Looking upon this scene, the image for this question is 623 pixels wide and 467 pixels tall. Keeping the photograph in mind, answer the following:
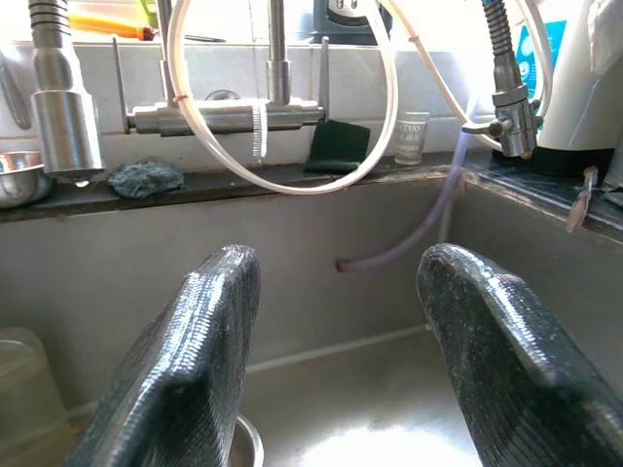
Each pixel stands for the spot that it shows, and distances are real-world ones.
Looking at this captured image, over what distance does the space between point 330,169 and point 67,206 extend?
0.825ft

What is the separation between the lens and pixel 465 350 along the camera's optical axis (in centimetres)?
7.7

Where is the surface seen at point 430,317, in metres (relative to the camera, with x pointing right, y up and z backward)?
(0.029, -0.021, -0.098)

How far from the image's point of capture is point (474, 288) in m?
0.07

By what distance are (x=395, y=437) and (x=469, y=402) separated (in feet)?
1.17

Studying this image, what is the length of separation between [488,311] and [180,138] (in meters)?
0.37

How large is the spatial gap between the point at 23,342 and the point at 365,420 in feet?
1.06

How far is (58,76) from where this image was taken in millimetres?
165

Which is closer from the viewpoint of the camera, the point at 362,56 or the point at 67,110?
the point at 67,110

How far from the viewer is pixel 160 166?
36.7 cm

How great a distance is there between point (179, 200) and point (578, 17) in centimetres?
40.1

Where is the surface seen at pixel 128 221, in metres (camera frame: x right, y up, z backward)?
(-0.171, 0.012, -0.353)

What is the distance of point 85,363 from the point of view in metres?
0.39

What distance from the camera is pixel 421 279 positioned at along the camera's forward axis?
4.06 inches

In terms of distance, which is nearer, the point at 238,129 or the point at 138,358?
the point at 138,358

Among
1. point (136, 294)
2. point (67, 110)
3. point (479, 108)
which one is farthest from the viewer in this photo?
point (479, 108)

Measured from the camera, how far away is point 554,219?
1.112 feet

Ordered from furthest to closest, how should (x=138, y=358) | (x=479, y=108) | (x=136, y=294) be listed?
(x=479, y=108) > (x=136, y=294) > (x=138, y=358)

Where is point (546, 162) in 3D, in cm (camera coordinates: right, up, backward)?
(24.9, 7.7, -41.6)

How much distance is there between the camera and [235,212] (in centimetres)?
38.5

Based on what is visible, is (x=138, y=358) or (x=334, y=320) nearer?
(x=138, y=358)

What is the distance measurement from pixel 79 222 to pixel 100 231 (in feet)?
0.06

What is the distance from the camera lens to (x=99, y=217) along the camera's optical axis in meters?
0.34
